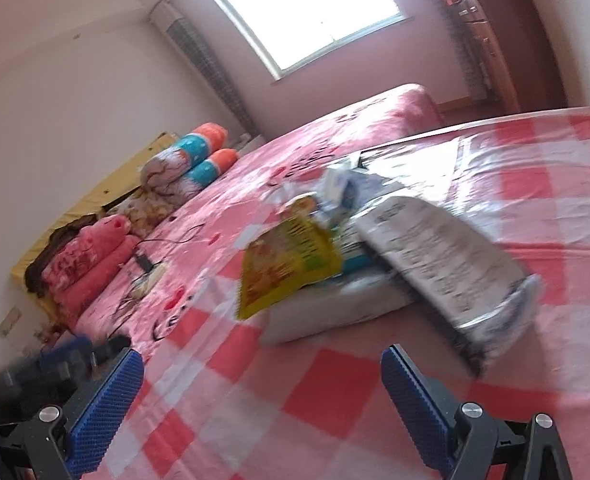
Input: Depth to the silver-white printed packet located at (444, 246), please. A rough figure will do. Write numbers in words.
Output: sixteen centimetres
Input: Compute the depth of the spot at (264, 36) in camera coordinates. A rough figure will do. Write numbers in words.
Output: two hundred forty-eight centimetres
Input: For this image, determine the depth of the flat white box located at (333, 304). A rough figure will do. Write numbers in words.
Output: twenty-one centimetres
Input: Which lies at a shorter distance from the camera: the red-and-white checked cloth located at (310, 429) or the yellow snack wrapper located at (286, 261)?
Output: the red-and-white checked cloth
Input: Can you tell me whether the spot at (461, 300) or the spot at (353, 33) is closer to the camera?
Output: the spot at (461, 300)
Input: Would you say the spot at (267, 106) lies more than 100 centimetres from where the camera is? Yes or no?
Output: yes
Input: What's the camera's distance to the spot at (303, 38)? A rough figure will do. Write numbers in words.
Output: two hundred thirty-seven centimetres
